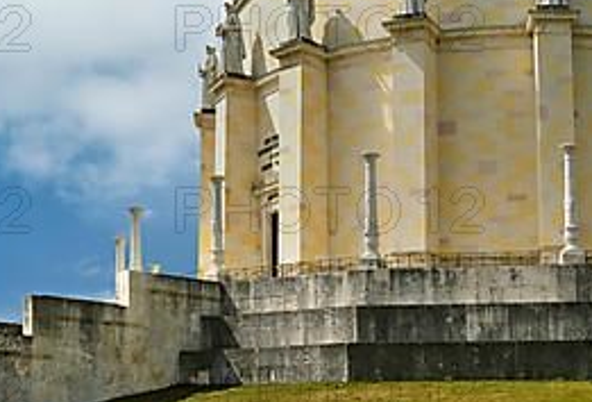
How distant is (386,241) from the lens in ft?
166

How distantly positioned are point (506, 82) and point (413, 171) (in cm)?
433

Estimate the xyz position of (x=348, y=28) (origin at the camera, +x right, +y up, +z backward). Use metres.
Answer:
(1.78, 5.89, -54.04)

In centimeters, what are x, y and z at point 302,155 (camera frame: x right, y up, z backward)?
(23, 151, -5289)

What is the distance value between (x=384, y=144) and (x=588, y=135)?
264 inches

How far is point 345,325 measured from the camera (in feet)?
136

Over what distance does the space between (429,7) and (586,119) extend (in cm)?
643

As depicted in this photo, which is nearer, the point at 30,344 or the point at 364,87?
the point at 30,344

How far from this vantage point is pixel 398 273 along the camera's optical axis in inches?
1651

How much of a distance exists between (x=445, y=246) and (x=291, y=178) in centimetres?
588

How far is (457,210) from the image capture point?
50.9 m

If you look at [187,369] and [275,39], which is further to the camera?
[275,39]

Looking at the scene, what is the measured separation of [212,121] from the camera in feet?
206

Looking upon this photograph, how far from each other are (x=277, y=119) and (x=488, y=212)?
30.2 feet

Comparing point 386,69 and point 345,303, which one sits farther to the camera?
point 386,69

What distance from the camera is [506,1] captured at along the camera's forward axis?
171 feet

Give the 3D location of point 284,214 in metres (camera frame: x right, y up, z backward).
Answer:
(-0.37, -0.45, -53.08)

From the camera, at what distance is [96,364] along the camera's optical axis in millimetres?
43358

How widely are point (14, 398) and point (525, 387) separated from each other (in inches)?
519

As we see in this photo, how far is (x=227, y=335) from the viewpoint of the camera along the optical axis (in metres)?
45.2

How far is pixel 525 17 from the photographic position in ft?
170
